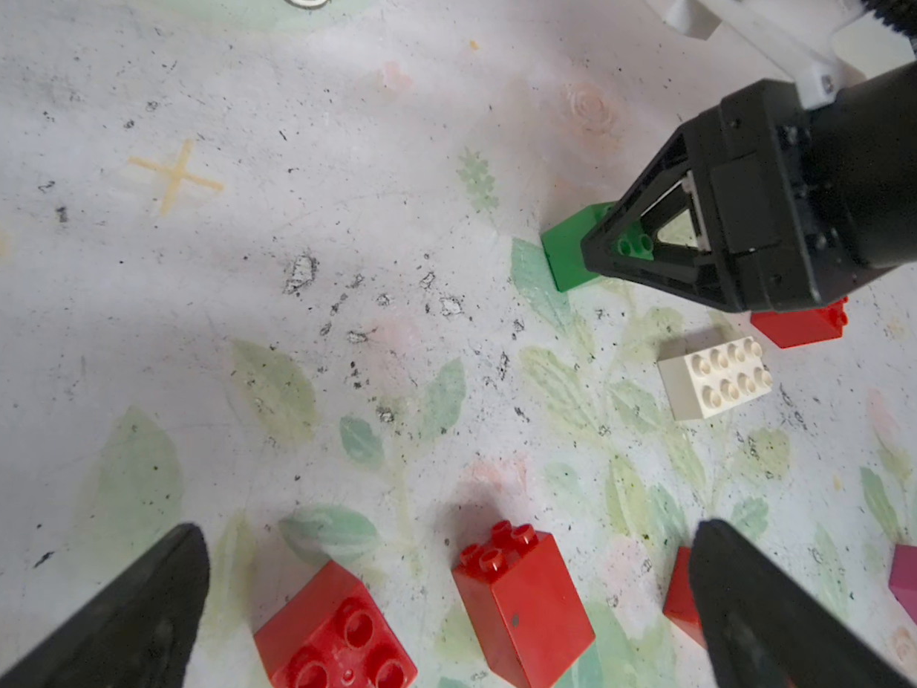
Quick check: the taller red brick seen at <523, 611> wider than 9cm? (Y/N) N.
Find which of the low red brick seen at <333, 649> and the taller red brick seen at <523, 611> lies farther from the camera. taller red brick
